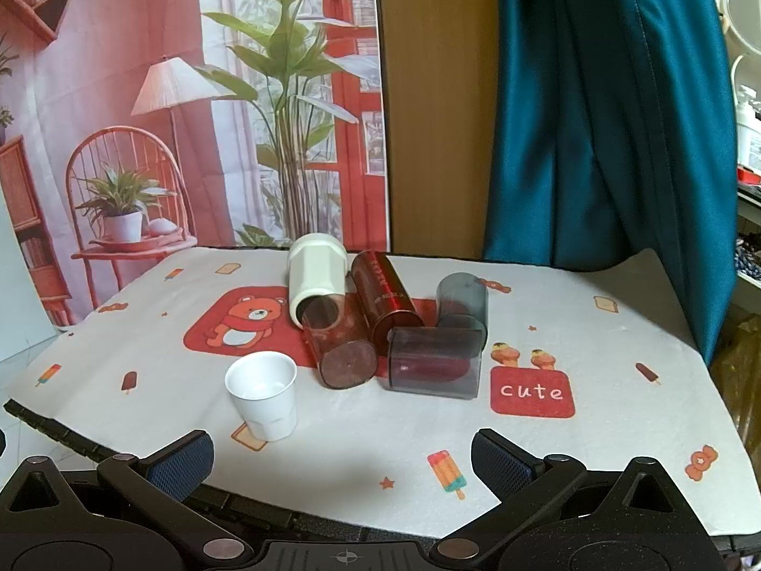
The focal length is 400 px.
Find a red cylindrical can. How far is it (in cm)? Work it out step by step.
Pixel: (385, 299)
Opposite edges: (363, 309), (404, 287)
Size in pixels = √((404 − 363)² + (309 − 287)²) = 47 px
True size ≈ 5.5 cm
Depth = focal length × true size / size in pixels = 400 × 5.5 / 47 = 46.8 cm
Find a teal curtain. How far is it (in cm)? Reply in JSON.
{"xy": [605, 109], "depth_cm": 36.9}
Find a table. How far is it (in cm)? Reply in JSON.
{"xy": [628, 446], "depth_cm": 30.1}
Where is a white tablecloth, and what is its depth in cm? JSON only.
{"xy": [362, 446], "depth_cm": 34.3}
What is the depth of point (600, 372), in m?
0.39
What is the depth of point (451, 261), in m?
0.65
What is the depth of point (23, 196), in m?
0.87
